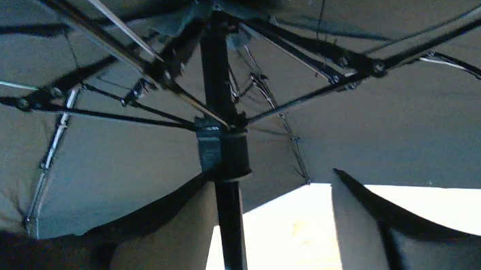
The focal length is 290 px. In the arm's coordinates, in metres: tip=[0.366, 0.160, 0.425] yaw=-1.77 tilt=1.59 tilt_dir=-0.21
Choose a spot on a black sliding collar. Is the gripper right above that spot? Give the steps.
Black sliding collar: pixel (224, 151)
Going straight down, the gripper lands at: (273, 177)
Gap right in the picture ≈ -0.006 m
Gap up in the picture ≈ -0.001 m
Picture right, in the arm's axes = (cos(yaw), sin(yaw)) = (cos(-1.77), sin(-1.77)) = (-0.198, -0.980)
Picture up, in the arm's axes = (-sin(yaw), cos(yaw)) = (0.980, -0.198)
Move = gap right × picture right + gap up × picture up = -0.006 × (-0.198, -0.980) + (-0.001) × (0.980, -0.198) = (0.000, 0.006) m
Target = tip + move = (0.366, 0.160) + (0.000, 0.006) = (0.366, 0.166) m
Distance to move = √(0.000² + 0.006²) = 0.006 m
Lined up (within 0.02 m)? 0.006 < 0.02, so yes
